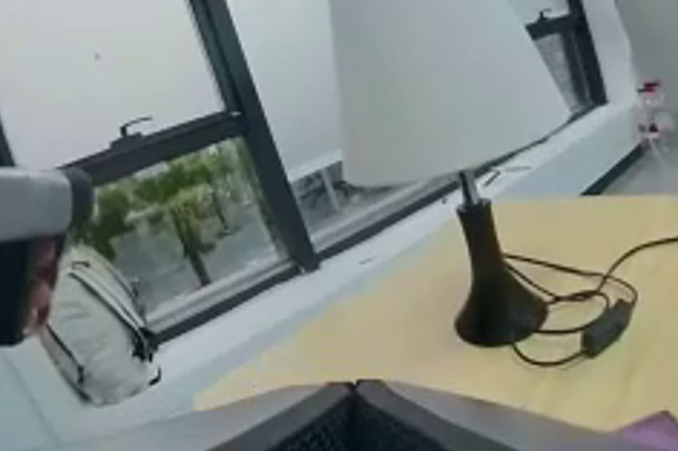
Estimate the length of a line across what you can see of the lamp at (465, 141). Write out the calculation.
Real size ~ 15.9 cm
Opposite edges: (382, 186), (560, 92)
Apparent size = sqrt((560 - 382)**2 + (186 - 92)**2) = 201 px
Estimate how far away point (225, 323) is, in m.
1.459
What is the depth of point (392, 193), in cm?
209.2
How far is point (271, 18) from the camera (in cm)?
173.3
